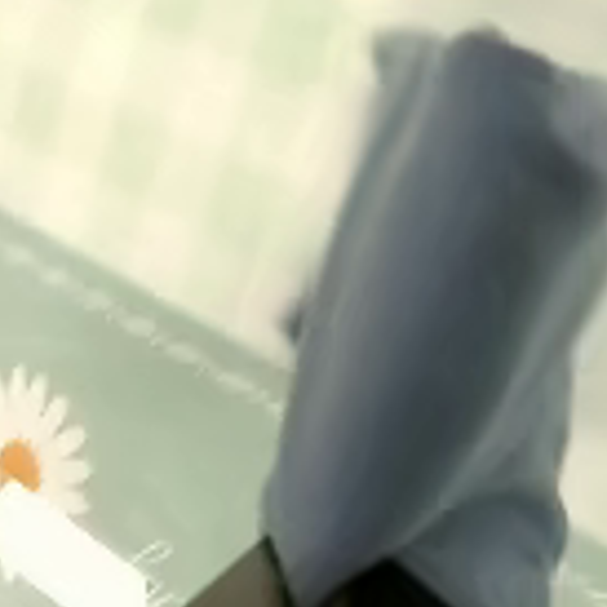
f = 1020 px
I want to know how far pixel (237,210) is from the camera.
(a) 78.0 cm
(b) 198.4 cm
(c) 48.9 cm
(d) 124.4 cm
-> c
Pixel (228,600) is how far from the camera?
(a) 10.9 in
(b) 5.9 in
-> b
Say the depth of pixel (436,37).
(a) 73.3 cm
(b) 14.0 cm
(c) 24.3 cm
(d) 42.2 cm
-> d
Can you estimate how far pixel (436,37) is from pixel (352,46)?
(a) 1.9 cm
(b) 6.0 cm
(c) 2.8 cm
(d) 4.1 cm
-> d
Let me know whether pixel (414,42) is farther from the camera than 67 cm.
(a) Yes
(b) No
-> b
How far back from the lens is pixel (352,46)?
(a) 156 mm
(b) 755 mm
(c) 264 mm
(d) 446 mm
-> d
